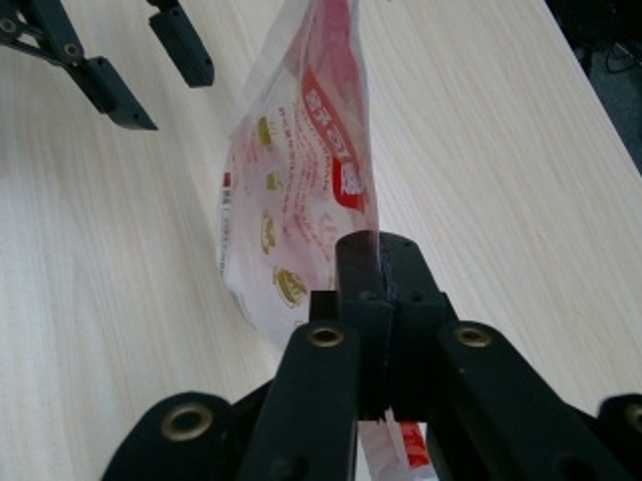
Please tell me the depth of the spot at (x=384, y=371) as seen from the camera. A rough figure will do. ~8 cm.
camera to the spot at (x=522, y=71) distance pls
A rough figure will do. ~45 cm.
What's the camera depth reading for the spot at (x=450, y=189)? A rough figure will do. ~37 cm.
Quick check: how far is the spot at (x=139, y=149) from the spot at (x=522, y=71)? A rough figure will do. ~38 cm.
At what distance from the camera does the spot at (x=103, y=341) appear? A rough figure will do. ~27 cm.
Could you estimate how far the spot at (x=376, y=339) is from the camera? A rough figure will do. ~8 cm.
